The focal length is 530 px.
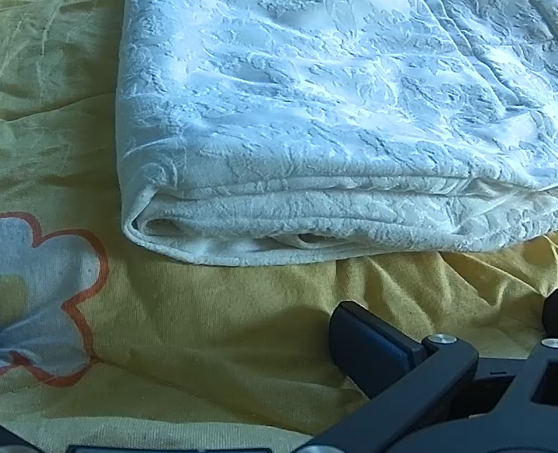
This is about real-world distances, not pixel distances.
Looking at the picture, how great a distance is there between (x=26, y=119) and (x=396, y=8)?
0.664 feet

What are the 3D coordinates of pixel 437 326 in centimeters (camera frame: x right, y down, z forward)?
(5.1, 3.1, 15.9)

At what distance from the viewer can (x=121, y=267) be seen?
15.1 centimetres

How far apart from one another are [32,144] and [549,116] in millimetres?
220

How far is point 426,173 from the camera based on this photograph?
149 mm

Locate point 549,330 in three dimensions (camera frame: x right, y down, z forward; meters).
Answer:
(0.093, 0.036, 0.158)

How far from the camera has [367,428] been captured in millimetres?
74

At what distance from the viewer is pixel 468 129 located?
19.7 cm

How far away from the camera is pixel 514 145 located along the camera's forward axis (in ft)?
0.642

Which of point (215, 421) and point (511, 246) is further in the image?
point (511, 246)

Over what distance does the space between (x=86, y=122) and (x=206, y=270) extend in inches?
3.59

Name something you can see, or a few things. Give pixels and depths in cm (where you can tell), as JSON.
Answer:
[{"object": "white textured pants", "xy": [373, 107]}, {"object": "white flower", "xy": [8, 276], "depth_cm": 14.1}]

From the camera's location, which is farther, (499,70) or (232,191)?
(499,70)

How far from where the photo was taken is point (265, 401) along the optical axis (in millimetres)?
131

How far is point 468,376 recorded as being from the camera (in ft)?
0.300

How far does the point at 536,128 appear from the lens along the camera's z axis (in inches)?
7.98

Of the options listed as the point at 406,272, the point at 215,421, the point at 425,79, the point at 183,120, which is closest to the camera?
the point at 215,421

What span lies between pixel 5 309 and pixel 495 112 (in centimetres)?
19.9
